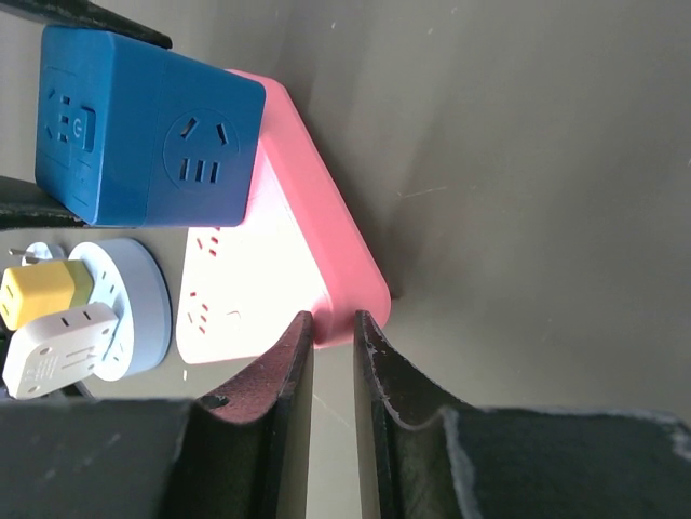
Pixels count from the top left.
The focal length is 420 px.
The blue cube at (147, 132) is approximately 8.2 cm in width.
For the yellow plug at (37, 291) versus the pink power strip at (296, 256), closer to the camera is the pink power strip.
